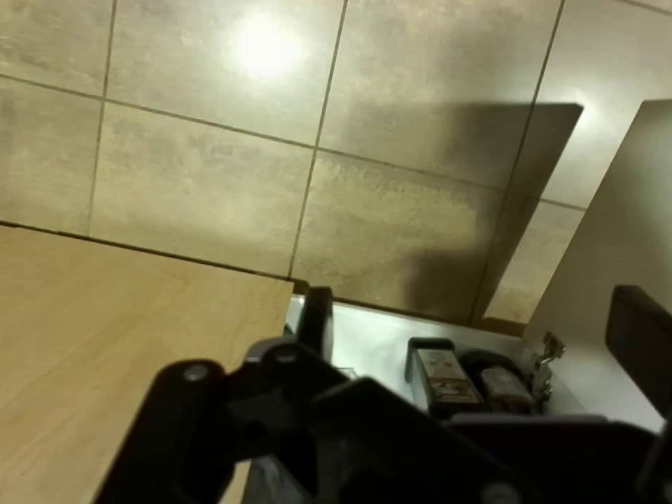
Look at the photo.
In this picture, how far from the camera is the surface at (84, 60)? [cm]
85.3
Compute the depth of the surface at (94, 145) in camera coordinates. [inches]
34.8
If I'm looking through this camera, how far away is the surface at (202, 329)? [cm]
55.5
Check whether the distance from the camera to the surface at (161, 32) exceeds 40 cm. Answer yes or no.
Yes
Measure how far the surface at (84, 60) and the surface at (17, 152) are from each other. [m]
0.190
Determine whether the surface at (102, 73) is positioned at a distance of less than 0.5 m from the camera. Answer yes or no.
No
